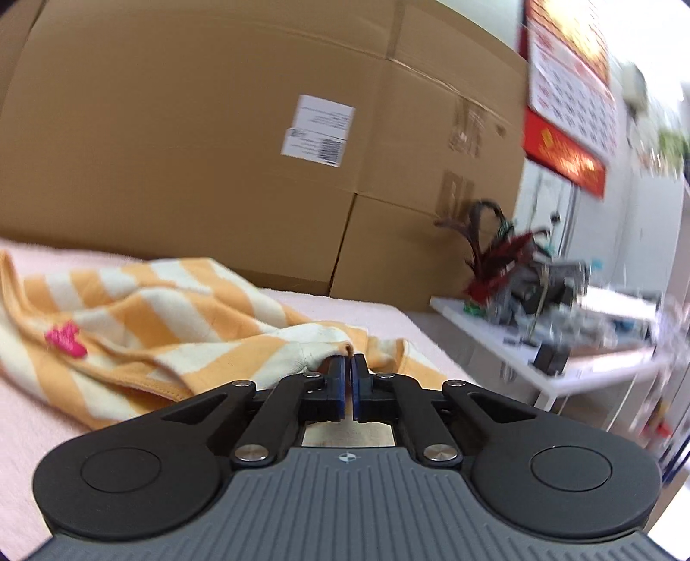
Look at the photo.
whats closer to the camera point (442, 245) or point (587, 203)
Answer:
Point (442, 245) is the nearer one.
Is point (446, 485) nearer the camera than point (519, 75), or is it the reverse?
Answer:
Point (446, 485) is closer.
Can you tell how far point (467, 65) is from the camera? Use centimeters.
Answer:
I'd say 42.7 cm.
Checking: how far is point (609, 197) from point (580, 290)? Use centimeters.
Answer:
I get 59.5 cm.
Figure out whether point (580, 290) or point (609, 197) is nearer the camera.
Answer:
Point (580, 290) is closest.
What is the true 3D distance from point (442, 245) to point (587, 203)? Use centimeters.
Answer:
About 47.4 cm, straight-line.
What is the true 3D distance from point (467, 65) to point (519, 75)? Use centimeters.
Answer:
About 14.1 cm, straight-line.
